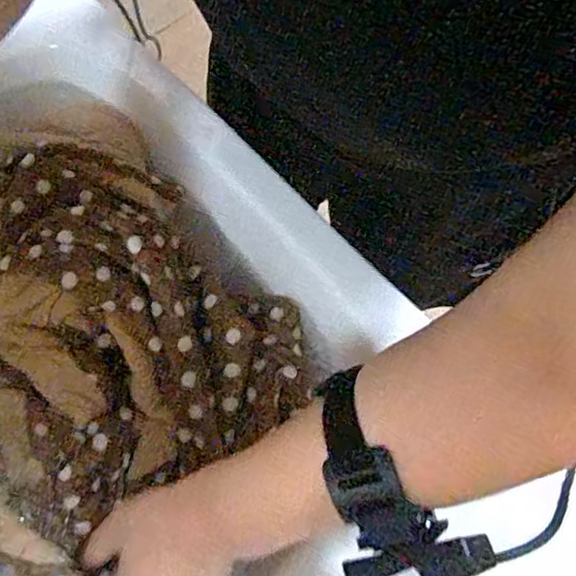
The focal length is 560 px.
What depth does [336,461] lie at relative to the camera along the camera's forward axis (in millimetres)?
296

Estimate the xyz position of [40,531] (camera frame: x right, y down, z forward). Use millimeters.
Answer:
(-190, 186, 416)

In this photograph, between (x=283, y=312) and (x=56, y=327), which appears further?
(x=283, y=312)

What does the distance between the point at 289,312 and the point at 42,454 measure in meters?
0.24

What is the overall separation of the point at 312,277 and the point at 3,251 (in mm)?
274

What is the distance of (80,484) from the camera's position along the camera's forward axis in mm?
430

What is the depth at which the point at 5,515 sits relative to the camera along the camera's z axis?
0.42 metres

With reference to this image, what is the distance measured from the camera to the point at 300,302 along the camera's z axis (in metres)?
0.52

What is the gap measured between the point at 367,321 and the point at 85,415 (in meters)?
0.25

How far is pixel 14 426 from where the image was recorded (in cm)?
43.8

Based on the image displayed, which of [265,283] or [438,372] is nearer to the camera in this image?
[438,372]

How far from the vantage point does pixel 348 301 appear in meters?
0.51

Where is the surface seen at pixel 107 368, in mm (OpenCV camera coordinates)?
(-145, 64, 437)

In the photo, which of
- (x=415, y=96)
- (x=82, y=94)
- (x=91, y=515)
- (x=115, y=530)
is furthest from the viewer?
(x=82, y=94)

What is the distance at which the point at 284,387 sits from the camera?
0.47 meters

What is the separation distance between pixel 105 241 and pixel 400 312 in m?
0.25

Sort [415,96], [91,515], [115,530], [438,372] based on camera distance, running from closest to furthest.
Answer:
[438,372]
[115,530]
[91,515]
[415,96]

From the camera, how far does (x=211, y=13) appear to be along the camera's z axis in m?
0.46

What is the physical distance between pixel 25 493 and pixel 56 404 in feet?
0.23

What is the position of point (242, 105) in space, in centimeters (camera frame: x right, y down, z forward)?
(-4.4, -17.4, 52.7)

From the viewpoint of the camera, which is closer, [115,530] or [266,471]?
[266,471]

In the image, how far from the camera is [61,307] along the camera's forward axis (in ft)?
1.40

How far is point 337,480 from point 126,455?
0.22 metres
